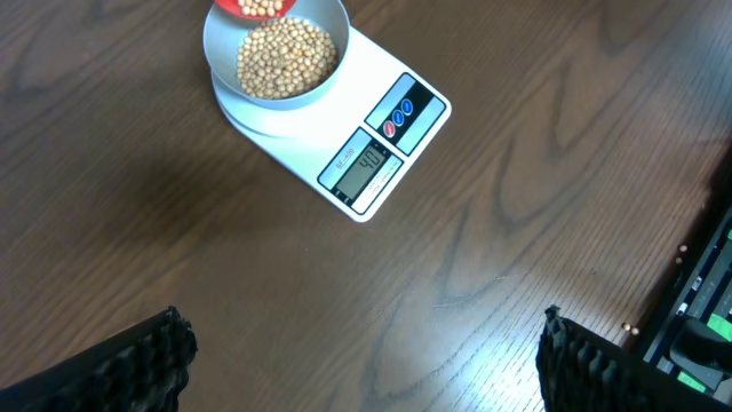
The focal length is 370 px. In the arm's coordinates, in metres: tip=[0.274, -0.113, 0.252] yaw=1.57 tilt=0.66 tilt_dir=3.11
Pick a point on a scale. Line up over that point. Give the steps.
Scale: pixel (349, 141)
Going straight down, the gripper lands at: (361, 298)
Gap right in the image ≈ -0.013 m
Gap up in the image ≈ 0.146 m
Image right, in the arm's axes = (cos(yaw), sin(yaw)) = (cos(1.57), sin(1.57)) = (0.001, 1.000)
Image up, in the arm's axes = (-sin(yaw), cos(yaw)) = (-1.000, 0.001)
Move = gap right * image right + gap up * image up = -0.013 * (0.001, 1.000) + 0.146 * (-1.000, 0.001) = (-0.146, -0.013) m
Goal = tip + move = (0.274, -0.113) + (-0.146, -0.013) = (0.128, -0.126) m
Length of the move = sqrt((-0.146)^2 + (-0.013)^2) = 0.147 m
Lined up before the move (within 0.02 m)? 0.147 >= 0.02, so no
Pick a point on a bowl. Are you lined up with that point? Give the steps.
Bowl: pixel (227, 29)
Going straight down, the gripper lands at: (361, 298)
Gap right in the image ≈ -0.120 m
Gap up in the image ≈ 0.229 m
Image right, in the arm's axes = (cos(yaw), sin(yaw)) = (cos(1.57), sin(1.57)) = (0.001, 1.000)
Image up, in the arm's axes = (-sin(yaw), cos(yaw)) = (-1.000, 0.001)
Move = gap right * image right + gap up * image up = -0.120 * (0.001, 1.000) + 0.229 * (-1.000, 0.001) = (-0.229, -0.120) m
Goal = tip + move = (0.274, -0.113) + (-0.229, -0.120) = (0.045, -0.233) m
Length of the move = sqrt((-0.229)^2 + (-0.120)^2) = 0.259 m
Lined up (within 0.02 m)? 0.259 >= 0.02, so no
